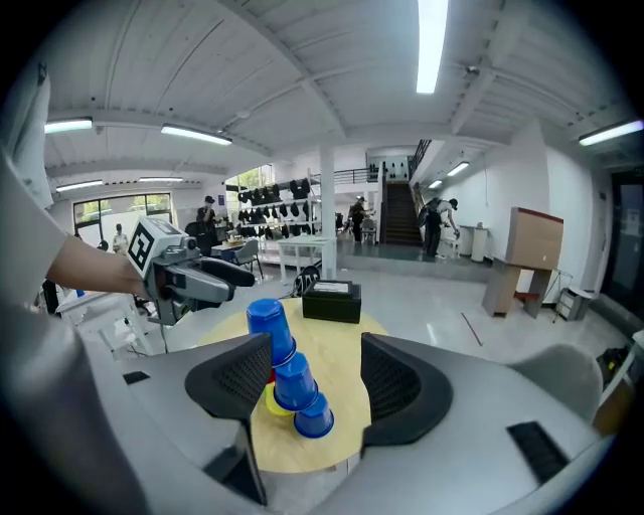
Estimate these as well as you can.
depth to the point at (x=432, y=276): 2.55 m
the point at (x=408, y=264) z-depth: 2.71 m
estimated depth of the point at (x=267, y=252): 4.11 m
